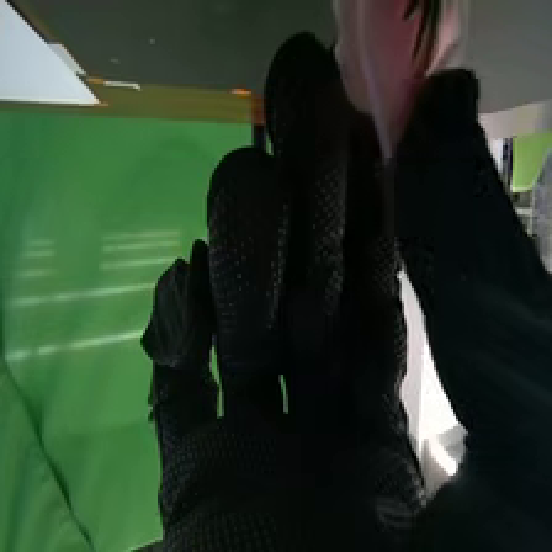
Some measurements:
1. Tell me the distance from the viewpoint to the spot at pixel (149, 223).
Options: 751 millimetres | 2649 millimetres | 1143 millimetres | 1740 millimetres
1143 millimetres
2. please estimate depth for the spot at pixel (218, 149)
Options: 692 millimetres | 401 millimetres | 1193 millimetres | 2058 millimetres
1193 millimetres
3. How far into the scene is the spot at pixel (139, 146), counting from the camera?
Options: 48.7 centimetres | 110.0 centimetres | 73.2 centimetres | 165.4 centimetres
110.0 centimetres
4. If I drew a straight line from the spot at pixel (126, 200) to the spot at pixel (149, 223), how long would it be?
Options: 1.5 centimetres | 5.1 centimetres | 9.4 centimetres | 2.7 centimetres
9.4 centimetres
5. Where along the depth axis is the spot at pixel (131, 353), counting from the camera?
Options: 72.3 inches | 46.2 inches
46.2 inches
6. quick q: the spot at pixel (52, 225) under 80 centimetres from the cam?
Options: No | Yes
No
